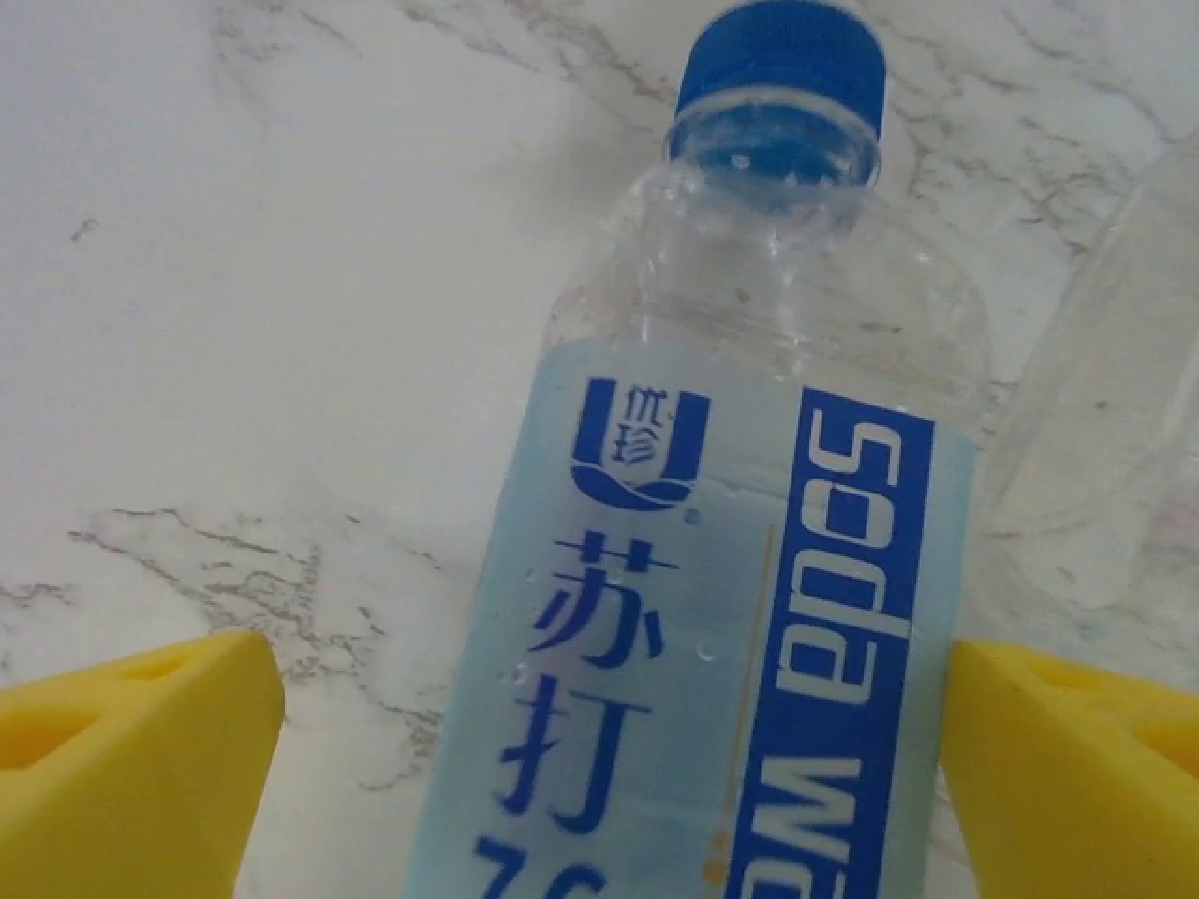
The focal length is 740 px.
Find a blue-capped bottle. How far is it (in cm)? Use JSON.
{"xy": [697, 703], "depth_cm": 7.2}
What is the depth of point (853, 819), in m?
0.072
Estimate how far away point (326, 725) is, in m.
0.117
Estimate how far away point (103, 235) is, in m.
0.124
